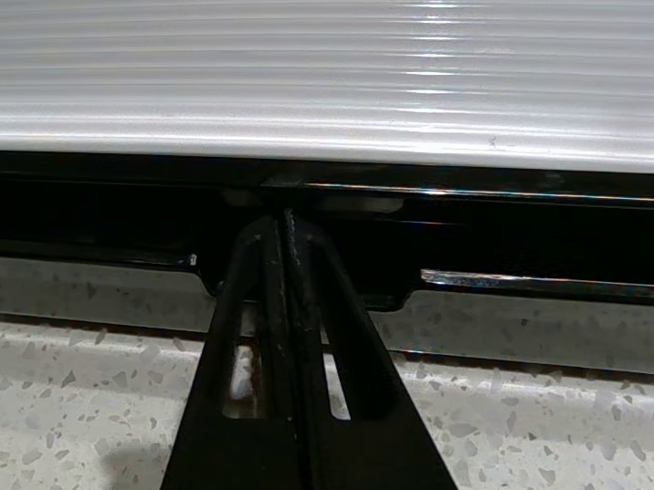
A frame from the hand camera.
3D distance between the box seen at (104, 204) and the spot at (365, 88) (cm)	6.1
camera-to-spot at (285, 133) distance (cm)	12.5
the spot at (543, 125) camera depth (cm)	12.6
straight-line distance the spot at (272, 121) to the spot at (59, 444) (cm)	10.8
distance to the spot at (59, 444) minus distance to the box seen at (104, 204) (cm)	3.1
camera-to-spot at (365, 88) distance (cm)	13.0
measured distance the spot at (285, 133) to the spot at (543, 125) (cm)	5.1
